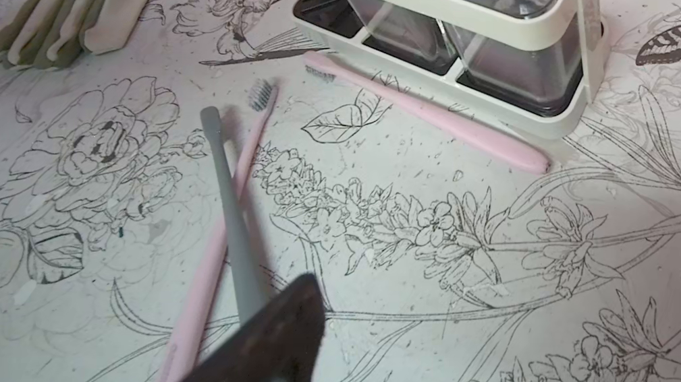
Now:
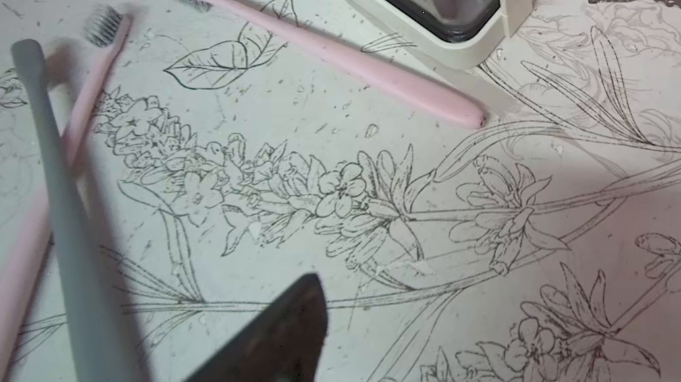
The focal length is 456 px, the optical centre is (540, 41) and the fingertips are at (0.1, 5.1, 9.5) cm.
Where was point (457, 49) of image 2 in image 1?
[548, 122]
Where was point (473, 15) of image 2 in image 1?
[561, 92]
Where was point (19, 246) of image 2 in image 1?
[204, 262]
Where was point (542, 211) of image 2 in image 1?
[599, 244]
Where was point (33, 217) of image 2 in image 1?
[213, 240]
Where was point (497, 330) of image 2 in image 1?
[563, 345]
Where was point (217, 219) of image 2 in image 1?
[341, 245]
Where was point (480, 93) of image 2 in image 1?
[545, 144]
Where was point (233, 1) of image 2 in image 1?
[351, 73]
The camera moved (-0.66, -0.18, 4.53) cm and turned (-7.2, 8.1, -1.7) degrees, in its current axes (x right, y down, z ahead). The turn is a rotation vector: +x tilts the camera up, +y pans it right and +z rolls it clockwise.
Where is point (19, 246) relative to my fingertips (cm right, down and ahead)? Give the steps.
Match in image 1: (204, 262)
Lens distortion: small
With the camera's turn undone = (204, 262) rotated by (7.2, -8.1, 1.7) degrees = (109, 206)
Shift in x = 109 - 19 = 90 px
Pixels from centre = 109 - 540 = -431 px
Depth = (focal length × move right - pixels from centre × move ahead) / shift = (456 × (-0.66) - (-431) × 4.53) / 90 = (-300.96 - (-1952.43)) / 90 = 1651.47 / 90 = 18.3 cm
Right of the camera ≈ -21.0 cm
Down from the camera ≈ 7.7 cm
From the fingertips = (right, down, depth) - fingertips = (-21.0, 7.7, 18.3) - (0.1, 5.1, 9.5) = (-21.1, 2.6, 8.8) cm
Between the fingers? no
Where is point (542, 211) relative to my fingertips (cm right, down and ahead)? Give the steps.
Match in image 1: (599, 244)
Lens distortion: small, but non-square pixels can throw off triangulation
Depth ≈ 19.5 cm
Right of the camera ≈ 0.1 cm
Down from the camera ≈ 6.8 cm
From the fingertips = (right, down, depth) - fingertips = (0.1, 6.8, 19.5) - (0.1, 5.1, 9.5) = (0.0, 1.7, 10.0) cm
Between the fingers? no
